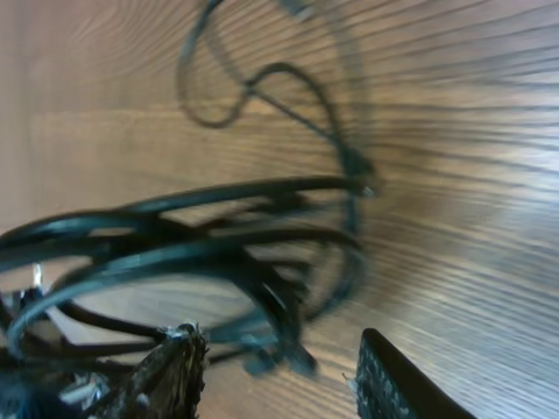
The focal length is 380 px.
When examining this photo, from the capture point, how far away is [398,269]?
0.212 meters

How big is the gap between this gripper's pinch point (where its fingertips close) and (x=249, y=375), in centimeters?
25.1

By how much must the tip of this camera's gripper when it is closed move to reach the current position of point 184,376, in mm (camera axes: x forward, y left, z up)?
(-21, 20, 2)

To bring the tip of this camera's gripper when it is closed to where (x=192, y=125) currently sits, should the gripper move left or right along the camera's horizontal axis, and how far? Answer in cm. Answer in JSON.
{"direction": "left", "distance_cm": 8.1}

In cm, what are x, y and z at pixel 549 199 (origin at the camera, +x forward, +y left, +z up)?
(15.8, -11.5, 0.4)

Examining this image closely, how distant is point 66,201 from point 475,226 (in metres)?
0.666

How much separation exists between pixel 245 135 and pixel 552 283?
218 mm

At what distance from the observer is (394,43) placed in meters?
0.201

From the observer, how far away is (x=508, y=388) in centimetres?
17.6

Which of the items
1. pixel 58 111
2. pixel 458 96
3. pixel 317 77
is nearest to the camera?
pixel 458 96

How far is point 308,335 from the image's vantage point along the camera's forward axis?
26.8 centimetres

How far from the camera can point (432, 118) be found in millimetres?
190

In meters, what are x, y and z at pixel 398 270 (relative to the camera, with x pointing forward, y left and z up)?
(0.212, -0.067, -0.034)

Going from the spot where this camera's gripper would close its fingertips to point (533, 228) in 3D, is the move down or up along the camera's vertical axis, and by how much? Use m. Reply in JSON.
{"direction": "up", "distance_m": 0.026}

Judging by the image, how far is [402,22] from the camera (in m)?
0.197

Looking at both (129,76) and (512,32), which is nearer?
(512,32)

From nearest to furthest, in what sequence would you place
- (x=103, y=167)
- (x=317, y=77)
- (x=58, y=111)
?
1. (x=317, y=77)
2. (x=103, y=167)
3. (x=58, y=111)

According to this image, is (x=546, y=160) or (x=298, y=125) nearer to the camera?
(x=546, y=160)

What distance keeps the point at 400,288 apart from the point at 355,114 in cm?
10.4

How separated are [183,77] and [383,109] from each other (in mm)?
217

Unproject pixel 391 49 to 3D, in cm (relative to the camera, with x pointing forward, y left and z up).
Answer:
(20.2, -6.1, 8.7)

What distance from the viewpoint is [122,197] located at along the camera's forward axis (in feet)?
1.577

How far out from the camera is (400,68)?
0.656 ft

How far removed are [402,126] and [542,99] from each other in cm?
6.4

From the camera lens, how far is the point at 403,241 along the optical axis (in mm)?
208

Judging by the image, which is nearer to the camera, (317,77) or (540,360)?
(540,360)
